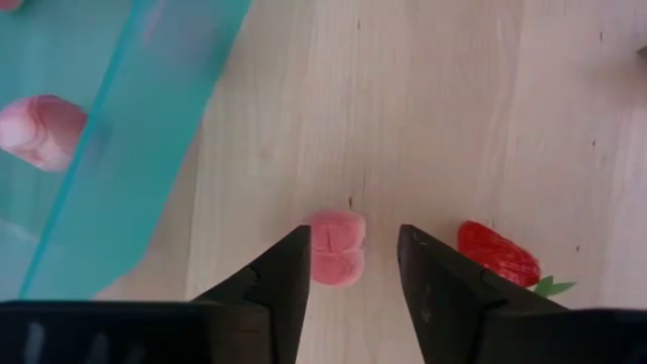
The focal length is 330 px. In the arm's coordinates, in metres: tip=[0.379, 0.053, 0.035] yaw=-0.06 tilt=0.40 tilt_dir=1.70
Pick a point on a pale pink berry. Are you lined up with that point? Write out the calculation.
Pale pink berry: pixel (337, 248)
Going straight down, the gripper lands at: (356, 235)
Error right in the image ≈ -0.008 m
Error up in the image ≈ -0.004 m
Image right, in the arm's axes = (cos(yaw), sin(yaw)) = (cos(-0.06), sin(-0.06)) = (0.998, -0.060)
Image up, in the arm's axes = (-sin(yaw), cos(yaw)) = (0.060, 0.998)
Move = error right · image right + error up · image up = -0.008 · (0.998, -0.060) + (-0.004) · (0.060, 0.998) = (-0.008, -0.004) m
New position = tip + move = (0.379, 0.053) + (-0.008, -0.004) = (0.371, 0.049) m
Distance to move = √((-0.008)² + (-0.004)²) = 0.009 m
Lined up (within 0.02 m)? 0.009 < 0.02, so yes
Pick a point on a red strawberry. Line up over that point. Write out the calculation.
Red strawberry: pixel (497, 254)
Going straight down, the gripper lands at: (356, 235)
Error right in the image ≈ 0.055 m
Error up in the image ≈ -0.007 m
Image right, in the arm's axes = (cos(yaw), sin(yaw)) = (cos(-0.06), sin(-0.06)) = (0.998, -0.060)
Image up, in the arm's axes = (-sin(yaw), cos(yaw)) = (0.060, 0.998)
Move = error right · image right + error up · image up = 0.055 · (0.998, -0.060) + (-0.007) · (0.060, 0.998) = (0.054, -0.010) m
New position = tip + move = (0.379, 0.053) + (0.054, -0.010) = (0.433, 0.043) m
Distance to move = √(0.054² + (-0.010)²) = 0.055 m
Lined up before moving (within 0.02 m)? 0.055 ≥ 0.02, so no
